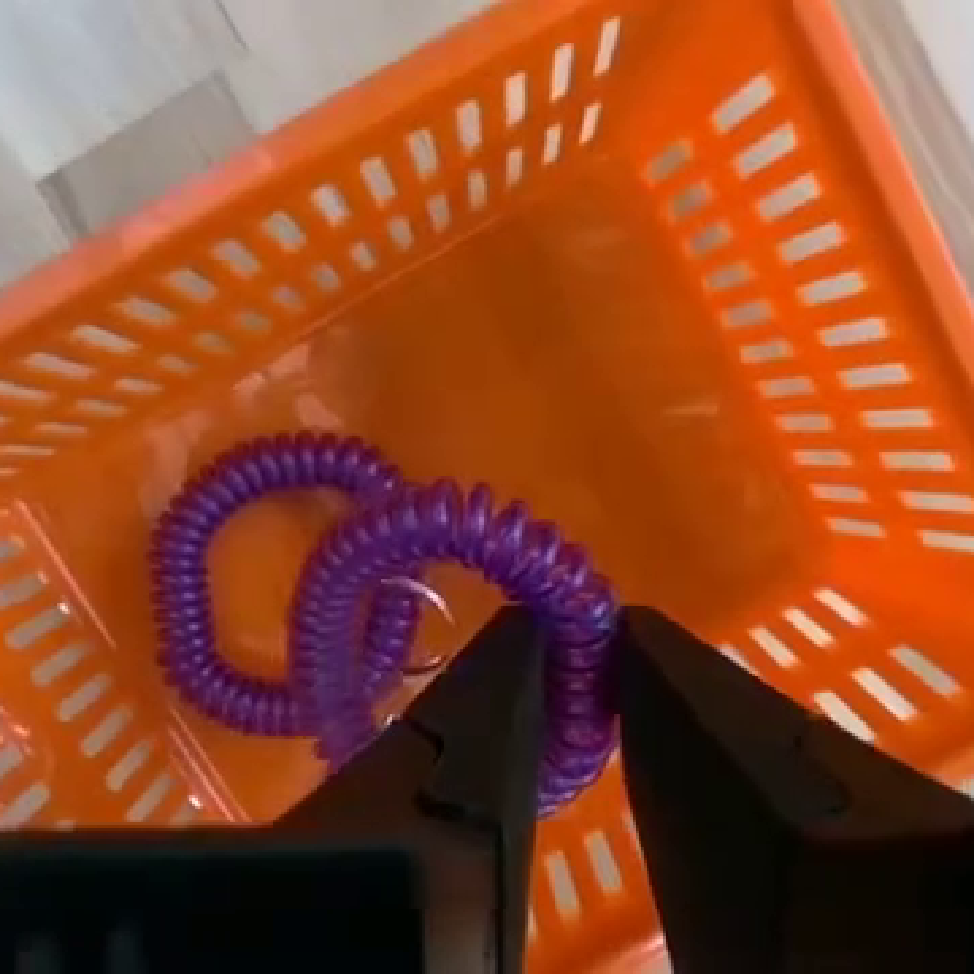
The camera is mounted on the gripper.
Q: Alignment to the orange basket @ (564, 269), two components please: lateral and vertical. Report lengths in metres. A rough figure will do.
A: left by 0.00 metres and up by 0.04 metres
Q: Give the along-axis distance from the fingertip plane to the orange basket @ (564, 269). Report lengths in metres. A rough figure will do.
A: 0.07 metres
